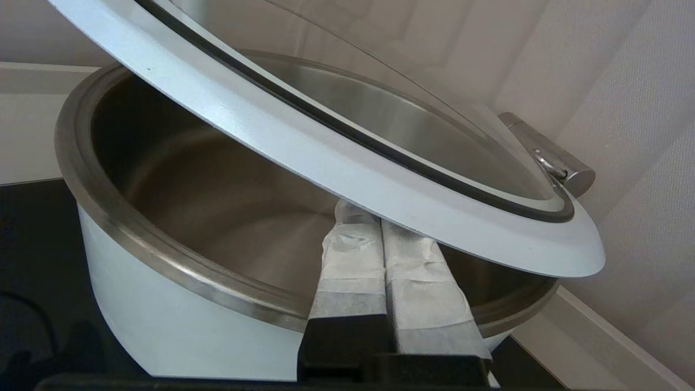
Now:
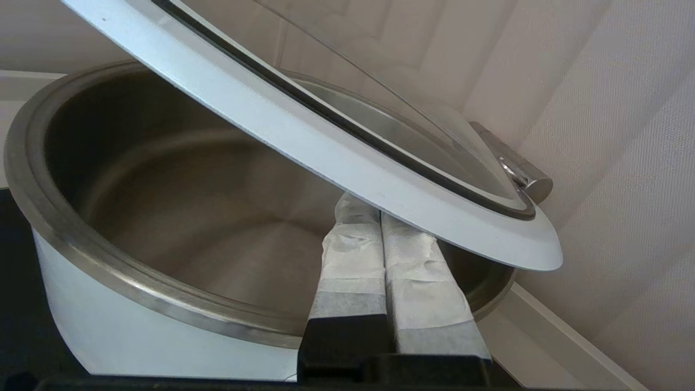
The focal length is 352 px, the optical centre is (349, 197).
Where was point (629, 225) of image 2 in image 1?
[676, 219]
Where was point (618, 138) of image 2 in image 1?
[666, 129]
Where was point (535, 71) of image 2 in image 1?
[575, 60]
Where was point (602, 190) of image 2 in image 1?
[647, 183]
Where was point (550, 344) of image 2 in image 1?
[589, 340]
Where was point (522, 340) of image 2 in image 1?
[559, 336]
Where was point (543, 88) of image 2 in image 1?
[584, 78]
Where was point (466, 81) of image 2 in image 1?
[500, 71]
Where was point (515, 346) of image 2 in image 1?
[552, 342]
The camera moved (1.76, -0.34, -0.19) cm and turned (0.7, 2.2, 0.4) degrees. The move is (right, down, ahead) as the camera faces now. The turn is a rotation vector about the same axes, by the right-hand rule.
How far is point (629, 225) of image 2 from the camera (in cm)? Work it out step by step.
Match in image 1: (676, 219)
Lens distortion: small
With the camera's turn undone = (676, 219) rotated by (-0.7, -2.2, -0.4) degrees = (652, 220)
Shift in x = 652 - 629 = 23 px
Pixels from centre = 652 - 349 = 303 px
Depth = (focal length · move right - pixels from centre · move ahead) / shift = (352 · 1.76 - 303 · (-0.19)) / 23 = (619.52 - (-57.57)) / 23 = 677.09 / 23 = 29.4 cm
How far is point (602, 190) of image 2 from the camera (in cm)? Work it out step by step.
Match in image 1: (647, 183)
Lens distortion: small
With the camera's turn undone = (647, 183) rotated by (-0.7, -2.2, -0.4) degrees = (624, 186)
Shift in x = 624 - 602 = 22 px
Pixels from centre = 624 - 349 = 275 px
Depth = (focal length · move right - pixels from centre · move ahead) / shift = (352 · 1.76 - 275 · (-0.19)) / 22 = (619.52 - (-52.25)) / 22 = 671.77 / 22 = 30.5 cm
